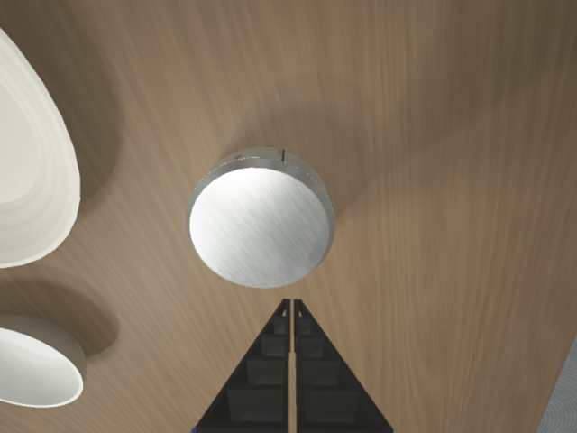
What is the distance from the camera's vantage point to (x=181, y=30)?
128 mm

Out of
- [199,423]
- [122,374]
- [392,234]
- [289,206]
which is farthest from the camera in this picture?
[122,374]

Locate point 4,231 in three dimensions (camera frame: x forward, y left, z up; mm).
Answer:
(168, 187, -10)

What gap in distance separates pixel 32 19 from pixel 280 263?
0.582 ft

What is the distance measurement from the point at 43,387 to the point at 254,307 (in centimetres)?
22.0

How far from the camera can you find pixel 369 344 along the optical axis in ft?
0.776

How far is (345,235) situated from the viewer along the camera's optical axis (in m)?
0.183

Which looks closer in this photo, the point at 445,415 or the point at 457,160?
the point at 457,160

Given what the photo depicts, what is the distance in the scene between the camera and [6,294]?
21.1 cm

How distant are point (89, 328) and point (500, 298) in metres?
0.356

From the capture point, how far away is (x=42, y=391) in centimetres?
23.8

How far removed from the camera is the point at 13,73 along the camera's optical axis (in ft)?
0.409

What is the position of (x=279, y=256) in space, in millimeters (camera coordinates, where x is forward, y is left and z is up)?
(148, 6, -23)

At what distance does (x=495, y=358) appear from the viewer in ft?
0.805

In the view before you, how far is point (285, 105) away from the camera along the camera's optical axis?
14.3cm

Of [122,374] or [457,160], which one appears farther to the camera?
[122,374]

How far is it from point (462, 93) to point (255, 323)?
22.2cm
